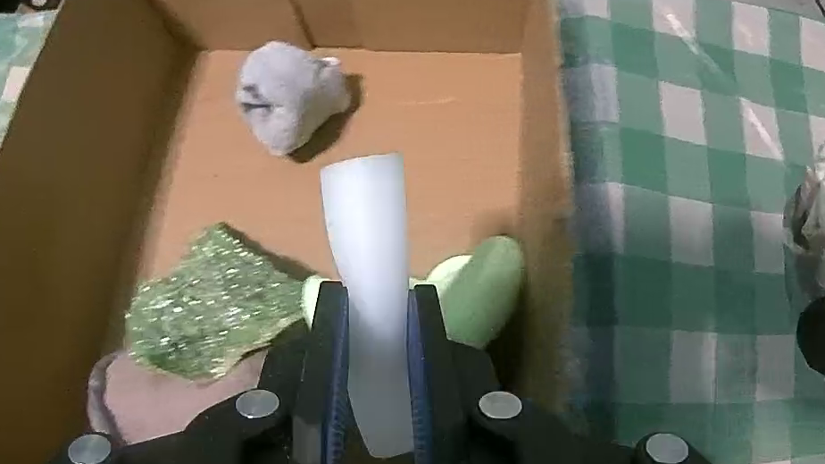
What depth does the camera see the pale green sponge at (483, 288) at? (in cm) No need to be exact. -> 21 cm
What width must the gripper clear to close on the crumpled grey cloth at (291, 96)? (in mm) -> 61 mm
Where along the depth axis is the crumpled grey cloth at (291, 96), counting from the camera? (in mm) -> 261 mm
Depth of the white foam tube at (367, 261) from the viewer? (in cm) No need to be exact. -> 12 cm
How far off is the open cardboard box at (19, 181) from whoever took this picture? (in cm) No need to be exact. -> 21 cm
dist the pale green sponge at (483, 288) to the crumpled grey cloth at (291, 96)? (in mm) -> 127 mm
